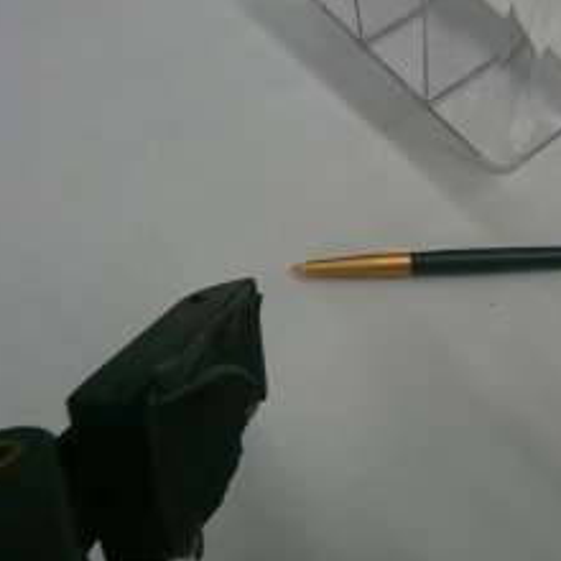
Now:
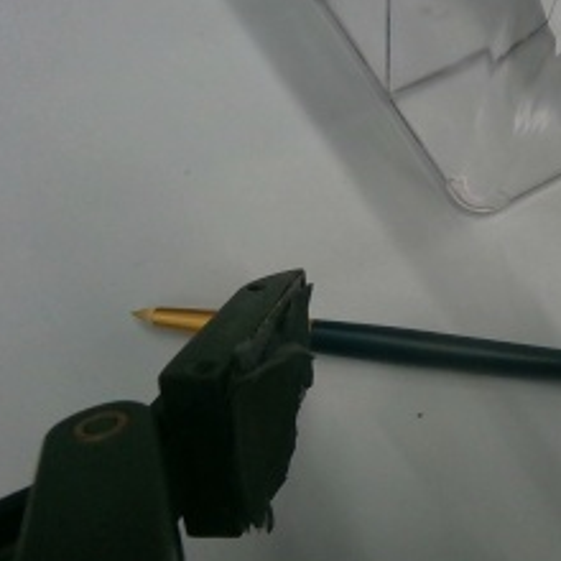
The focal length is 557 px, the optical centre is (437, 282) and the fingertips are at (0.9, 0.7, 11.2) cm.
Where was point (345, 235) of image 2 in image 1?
[413, 198]
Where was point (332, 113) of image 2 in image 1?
[387, 122]
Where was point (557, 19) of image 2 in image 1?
[534, 33]
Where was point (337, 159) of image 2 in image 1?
[400, 151]
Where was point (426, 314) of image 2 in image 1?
[484, 240]
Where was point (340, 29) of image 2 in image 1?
[383, 67]
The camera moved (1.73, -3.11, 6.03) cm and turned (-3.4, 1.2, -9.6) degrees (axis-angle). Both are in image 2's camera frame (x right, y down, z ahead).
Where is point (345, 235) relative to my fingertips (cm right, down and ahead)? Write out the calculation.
Same point in image 1: (413, 198)
Lens distortion: small
Corrected for the turn = (413, 198) rotated by (3.4, -1.2, 9.6) degrees = (418, 160)
Shift in y = 160 - 235 = -75 px
Pixels from centre = 160 - 282 = -122 px
Depth = (focal length * move down - pixels from centre * move ahead) / shift = (557 * (-3.11) - (-122) * 6.03) / (-75) = (-1732.27 - (-735.66)) / (-75) = -996.61 / (-75) = 13.3 cm
Right of the camera = (x - centre x) * depth / focal length = (345 - 437) * 13.3 / 557 = -2.2 cm
Down from the camera = (y - centre y) * depth / focal length = (235 - 282) * 13.3 / 557 = -1.1 cm
From the fingertips = (right, down, depth) - fingertips = (-2.2, -1.1, 13.3) - (0.9, 0.7, 11.2) = (-3.1, -1.8, 2.1) cm
If I closed now, would that point be between the fingertips? no
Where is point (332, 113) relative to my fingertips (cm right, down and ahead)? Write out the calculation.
Same point in image 1: (387, 122)
Lens distortion: small
Corrected for the turn = (387, 122) rotated by (3.4, -1.2, 9.6) degrees = (405, 78)
Shift in x = 405 - 332 = 73 px
Pixels from centre = 405 - 437 = -32 px
Depth = (focal length * move right - pixels from centre * move ahead) / shift = (557 * 1.73 - (-32) * 6.03) / 73 = (963.61 - (-192.96)) / 73 = 1156.57 / 73 = 15.8 cm
Right of the camera = (x - centre x) * depth / focal length = (332 - 437) * 15.8 / 557 = -3.0 cm
Down from the camera = (y - centre y) * depth / focal length = (113 - 282) * 15.8 / 557 = -4.8 cm
From the fingertips = (right, down, depth) - fingertips = (-3.0, -4.8, 15.8) - (0.9, 0.7, 11.2) = (-3.9, -5.5, 4.6) cm
If I closed now, would that point be between the fingertips? no
